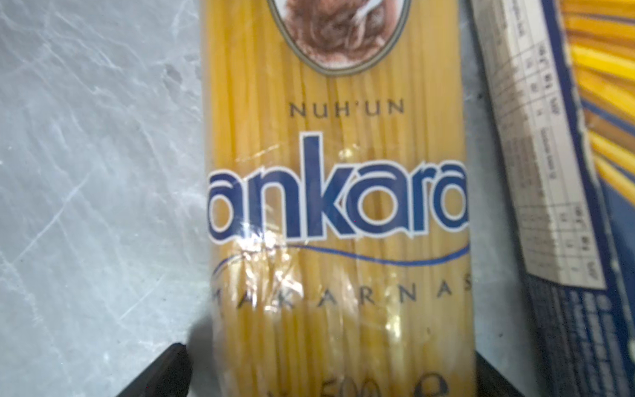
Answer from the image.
Depth-wise, pixel 201,313 or pixel 245,206: which comes first?

Pixel 245,206

What's the distance from my viewpoint to pixel 577,337? In m, please.

0.076 meters

Give me the range from the camera to pixel 550,240. In m, please.

0.079 meters

distance camera pixel 551,103
In m, please.

0.073 meters

Distance of pixel 577,337 relative to pixel 201,313? In m, please.

0.115 meters

Let me check the distance from pixel 551,103 to pixel 245,206. In m, please.

0.083 meters

What's the straight distance from pixel 550,240 over to pixel 303,231? In m, please.

0.069 meters

